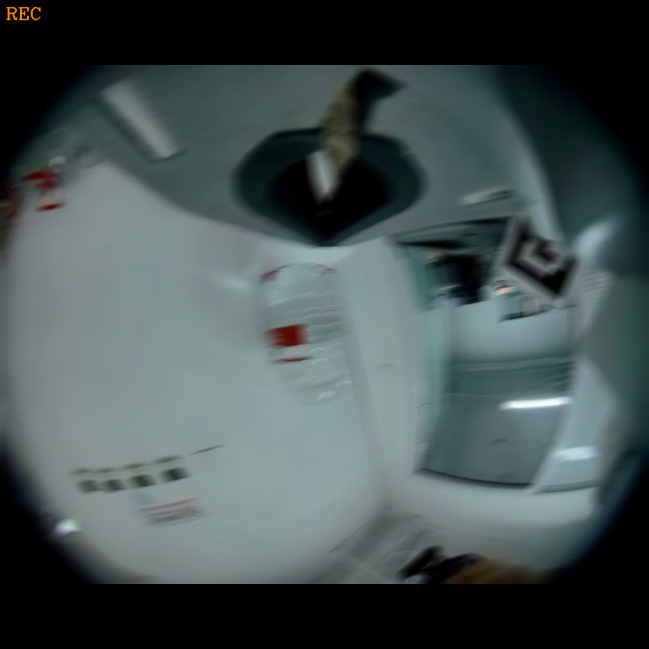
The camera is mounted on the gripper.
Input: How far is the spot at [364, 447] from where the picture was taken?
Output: 85.1 cm
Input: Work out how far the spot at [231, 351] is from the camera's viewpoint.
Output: 48.3 cm
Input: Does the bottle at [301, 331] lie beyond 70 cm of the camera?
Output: No
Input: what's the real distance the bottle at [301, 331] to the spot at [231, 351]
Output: 28.0 cm
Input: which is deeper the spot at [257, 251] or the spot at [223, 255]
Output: The spot at [223, 255]
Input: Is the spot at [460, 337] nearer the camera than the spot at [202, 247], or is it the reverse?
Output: The spot at [202, 247]
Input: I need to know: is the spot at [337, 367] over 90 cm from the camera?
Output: No
